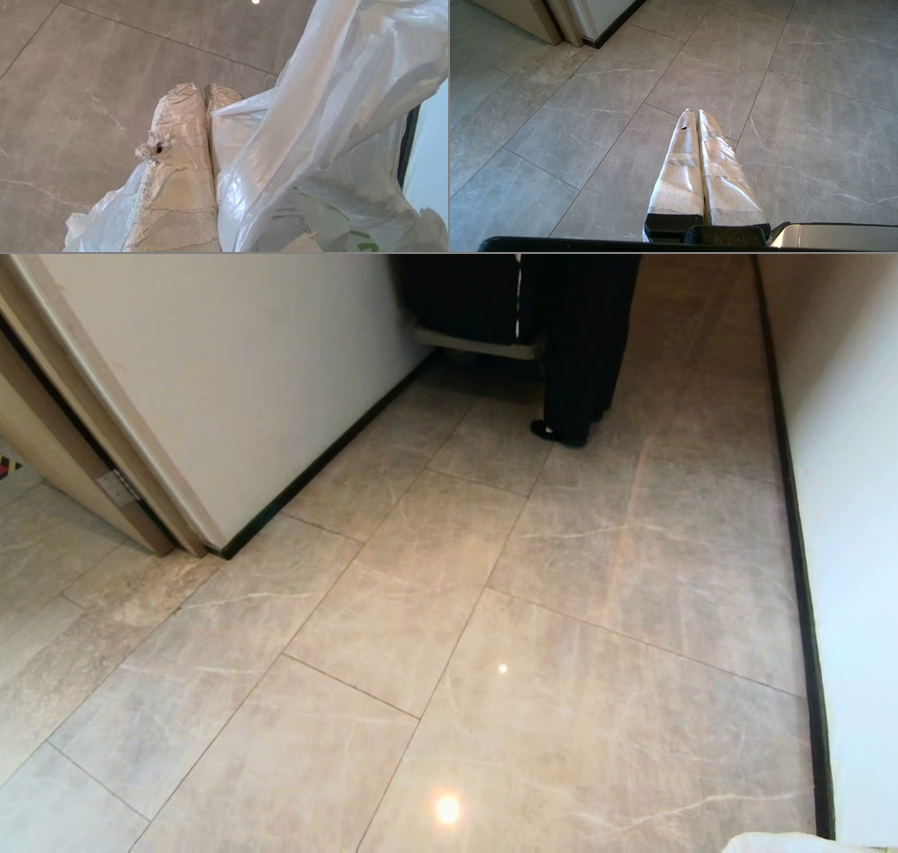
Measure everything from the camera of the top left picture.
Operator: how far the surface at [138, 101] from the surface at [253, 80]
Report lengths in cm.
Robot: About 25.0 cm.
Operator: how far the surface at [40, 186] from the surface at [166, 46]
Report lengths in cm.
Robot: About 40.9 cm.
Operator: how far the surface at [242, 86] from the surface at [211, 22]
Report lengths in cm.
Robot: About 18.9 cm.
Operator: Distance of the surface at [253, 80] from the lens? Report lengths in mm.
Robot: About 913 mm.
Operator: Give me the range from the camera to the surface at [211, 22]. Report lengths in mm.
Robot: About 982 mm.
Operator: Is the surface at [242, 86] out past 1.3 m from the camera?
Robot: No.
